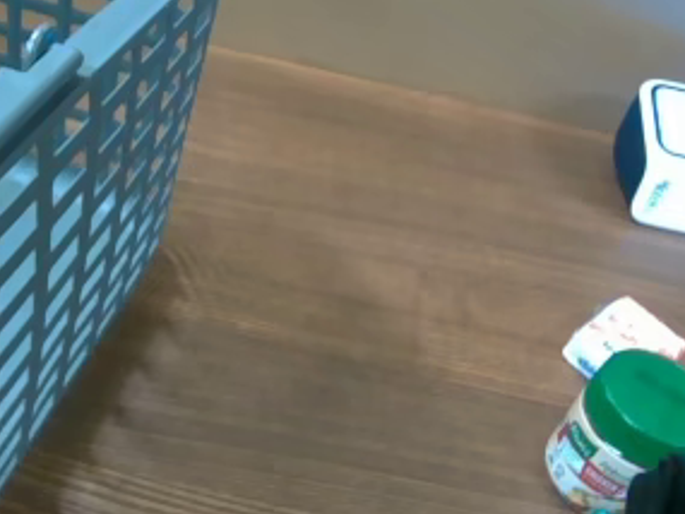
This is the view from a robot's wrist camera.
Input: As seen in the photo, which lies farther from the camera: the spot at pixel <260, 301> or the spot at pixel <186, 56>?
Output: spot at pixel <260, 301>
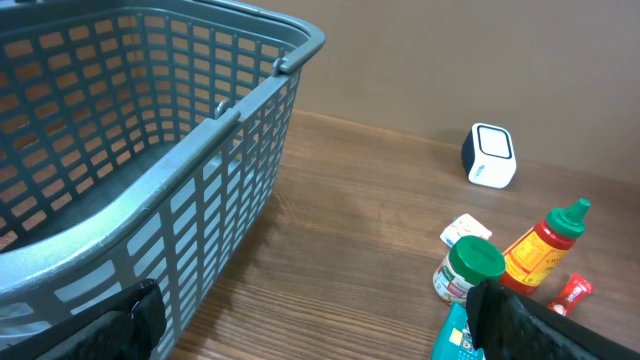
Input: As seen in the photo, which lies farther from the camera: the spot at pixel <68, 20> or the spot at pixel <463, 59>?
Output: spot at pixel <463, 59>
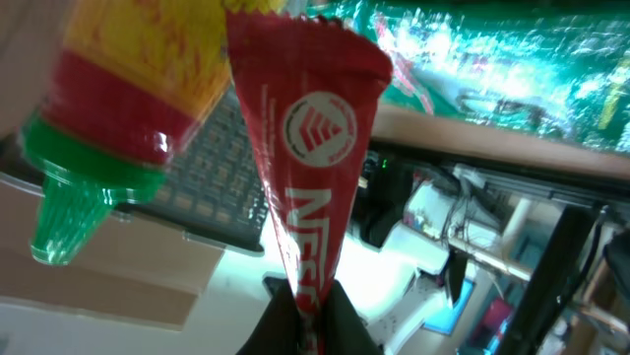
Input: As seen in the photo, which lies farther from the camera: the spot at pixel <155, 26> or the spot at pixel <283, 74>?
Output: spot at pixel <155, 26>
